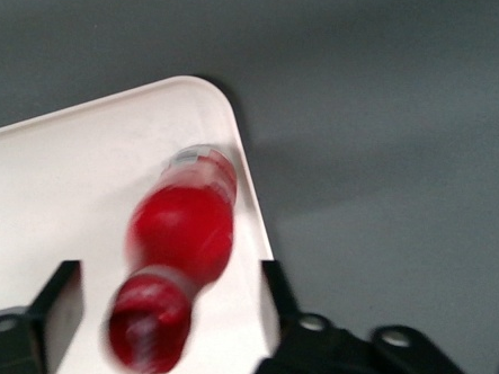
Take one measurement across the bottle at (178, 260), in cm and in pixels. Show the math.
Actual size ≈ 4.3 cm
Edge pixels: (126, 250), (222, 270)
Apparent size = √((222 - 126)² + (270 - 250)²) = 98 px
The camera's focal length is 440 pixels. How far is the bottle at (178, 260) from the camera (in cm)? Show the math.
Depth = focal length · actual size / apparent size = 440 · 4.3 / 98 = 19.3 cm
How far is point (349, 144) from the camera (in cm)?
30.3
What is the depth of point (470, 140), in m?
0.299
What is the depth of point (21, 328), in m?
0.103
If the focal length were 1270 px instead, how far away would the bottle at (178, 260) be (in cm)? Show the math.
Depth = focal length · actual size / apparent size = 1270 · 4.3 / 98 = 55.7 cm
